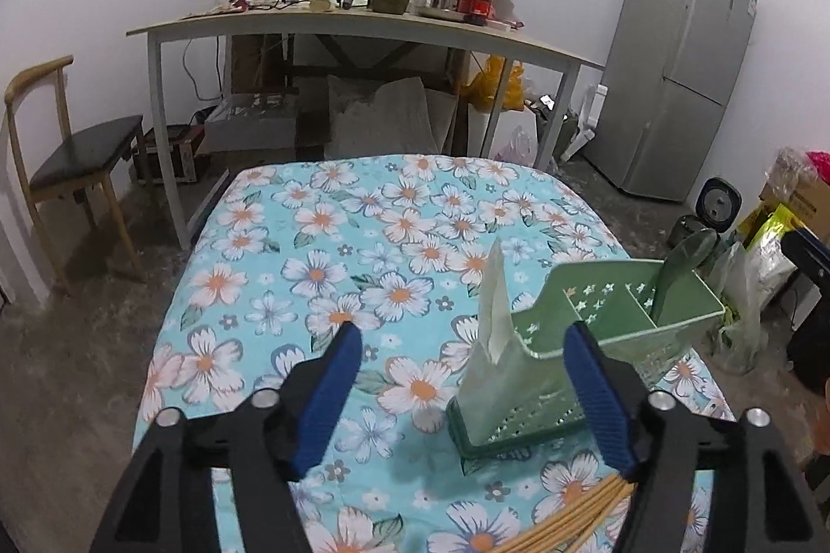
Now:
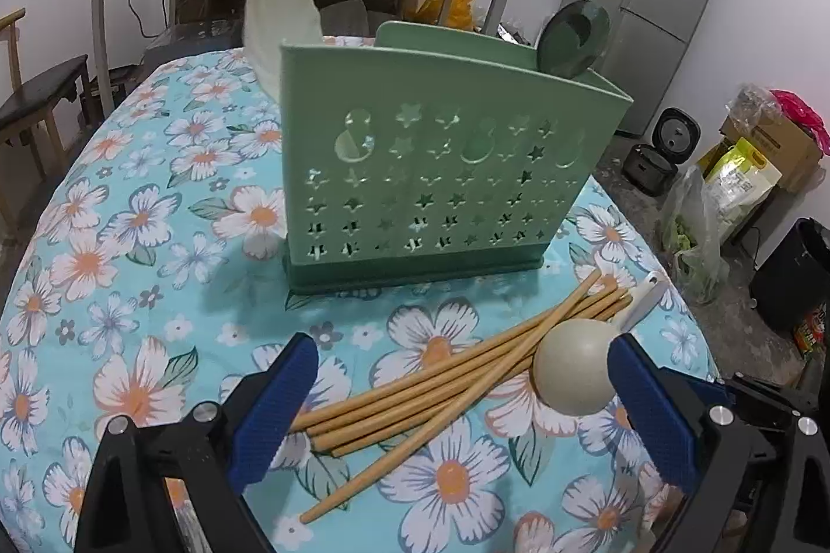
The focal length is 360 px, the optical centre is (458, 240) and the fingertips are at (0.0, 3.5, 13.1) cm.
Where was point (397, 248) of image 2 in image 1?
[549, 425]
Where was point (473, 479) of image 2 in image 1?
out of view
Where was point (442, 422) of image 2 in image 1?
[582, 539]
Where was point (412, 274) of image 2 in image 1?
[551, 434]
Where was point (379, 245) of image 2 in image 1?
[538, 426]
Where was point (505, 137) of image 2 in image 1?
[642, 361]
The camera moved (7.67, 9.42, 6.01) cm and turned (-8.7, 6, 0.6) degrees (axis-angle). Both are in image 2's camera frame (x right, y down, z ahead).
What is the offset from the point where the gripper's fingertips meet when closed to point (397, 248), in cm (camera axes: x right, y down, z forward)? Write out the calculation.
Match in image 1: (549, 425)
Lens distortion: too large to triangulate
Estimated depth ≈ 19.7 cm
Right of the camera = (x - centre x) * depth / focal length = (397 - 458) * 19.7 / 360 = -3.3 cm
Down from the camera = (y - centre y) * depth / focal length = (248 - 240) * 19.7 / 360 = 0.4 cm
Offset = (right, down, depth) - fingertips = (-3.3, 0.4, 19.7) - (0.0, 3.5, 13.1) = (-3.3, -3.1, 6.6) cm
If I closed now, would that point be between the fingertips? no
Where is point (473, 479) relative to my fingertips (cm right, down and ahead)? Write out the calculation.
Match in image 1: out of view, so can't triangulate
Estimated depth ≈ 14.1 cm
Right of the camera ≈ 0.7 cm
Down from the camera ≈ 11.1 cm
Offset = (right, down, depth) - fingertips = (0.7, 11.1, 14.1) - (0.0, 3.5, 13.1) = (0.7, 7.6, 1.0) cm
If I closed now, would that point be between the fingertips? no
